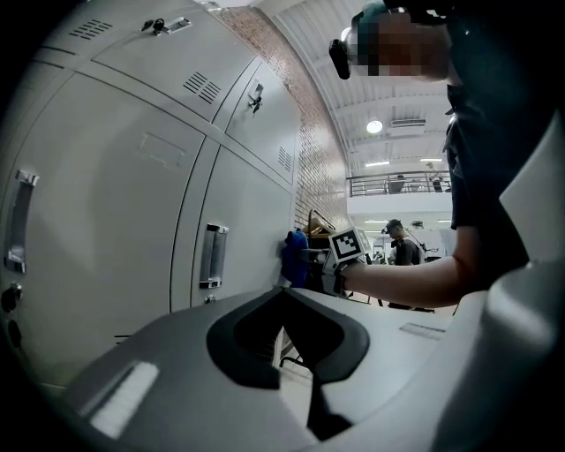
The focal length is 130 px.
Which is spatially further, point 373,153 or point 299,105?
point 373,153

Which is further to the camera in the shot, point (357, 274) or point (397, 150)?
point (397, 150)

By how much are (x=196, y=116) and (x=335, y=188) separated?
319.9 centimetres

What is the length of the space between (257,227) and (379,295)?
1.028ft

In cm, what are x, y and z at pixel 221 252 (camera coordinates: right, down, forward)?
(-10.6, 4.9, 21.7)

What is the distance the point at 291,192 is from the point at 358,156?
6.050m

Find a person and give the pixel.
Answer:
(404, 247)

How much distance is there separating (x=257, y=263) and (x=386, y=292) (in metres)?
0.292

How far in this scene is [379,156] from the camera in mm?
4431

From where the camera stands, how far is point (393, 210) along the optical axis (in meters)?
3.690

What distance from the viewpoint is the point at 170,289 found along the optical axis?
143 mm

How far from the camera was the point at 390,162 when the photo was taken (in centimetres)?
439.2

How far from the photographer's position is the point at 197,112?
0.166 meters

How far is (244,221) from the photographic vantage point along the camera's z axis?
26.2cm

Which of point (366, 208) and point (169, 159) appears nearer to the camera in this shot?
point (169, 159)

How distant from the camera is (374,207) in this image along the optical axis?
158.37 inches

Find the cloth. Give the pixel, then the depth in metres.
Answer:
(294,256), 0.374 metres

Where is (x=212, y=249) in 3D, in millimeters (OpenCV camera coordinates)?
(-115, 40, 203)

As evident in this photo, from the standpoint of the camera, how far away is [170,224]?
5.95 inches
